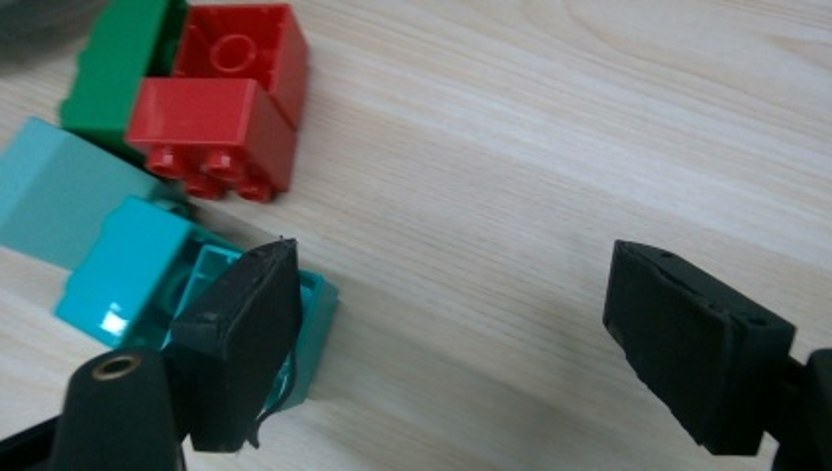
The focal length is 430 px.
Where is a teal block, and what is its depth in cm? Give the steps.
Position in the image: (65, 181)
Edge pixels: (53, 262), (107, 153)
Span in pixels = sqrt((107 - 53)^2 + (262 - 153)^2) = 122 px
Actual span ≈ 3.1 cm
Distance from the camera = focal length * actual span / span in pixels = 430 * 3.1 / 122 = 10.9 cm
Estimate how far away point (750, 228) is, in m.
0.12
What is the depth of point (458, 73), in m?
0.14
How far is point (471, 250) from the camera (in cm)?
12.2
